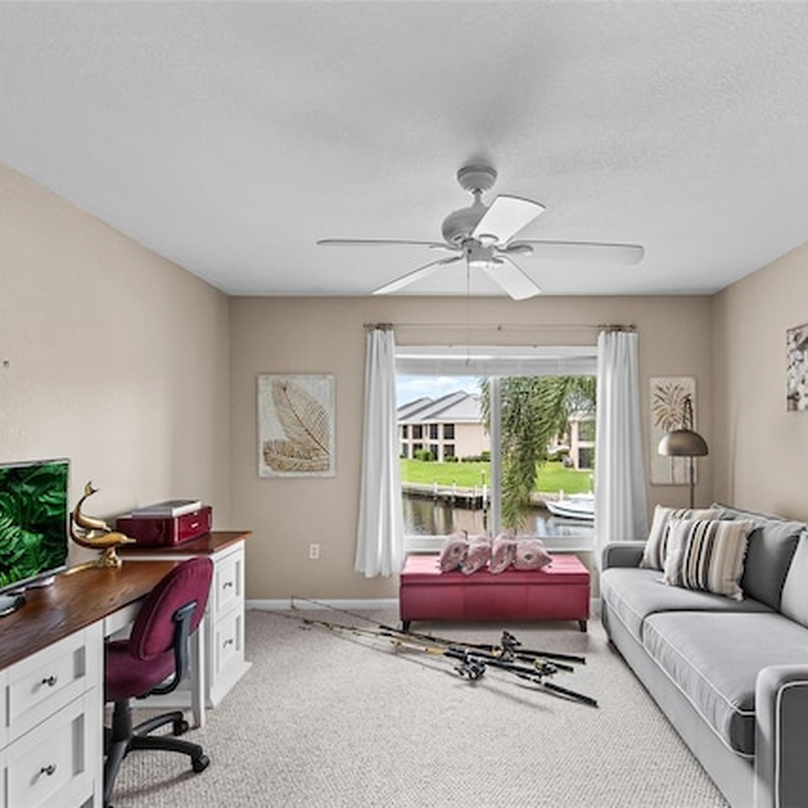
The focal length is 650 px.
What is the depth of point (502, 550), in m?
4.54
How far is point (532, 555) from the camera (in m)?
4.55
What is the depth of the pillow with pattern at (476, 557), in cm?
453.5
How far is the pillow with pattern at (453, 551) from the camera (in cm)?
455.1
